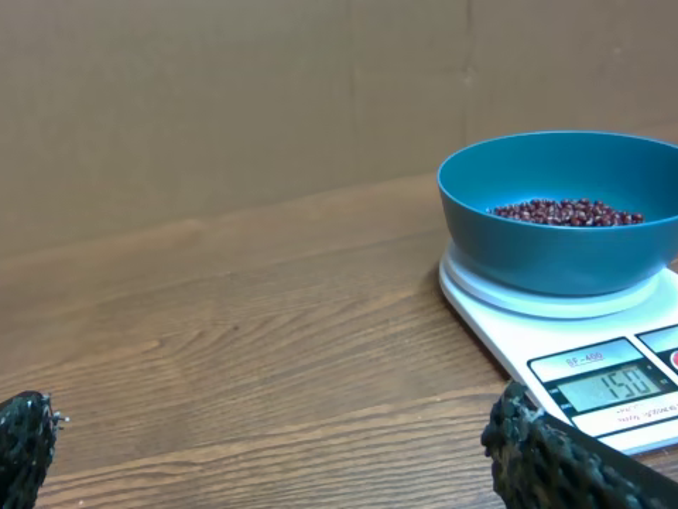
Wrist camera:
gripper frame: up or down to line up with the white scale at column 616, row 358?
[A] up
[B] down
[B] down

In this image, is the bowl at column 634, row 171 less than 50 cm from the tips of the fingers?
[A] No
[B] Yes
[B] Yes

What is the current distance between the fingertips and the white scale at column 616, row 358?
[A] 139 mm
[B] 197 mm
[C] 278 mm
[C] 278 mm

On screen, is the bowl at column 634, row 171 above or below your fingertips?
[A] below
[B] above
[B] above

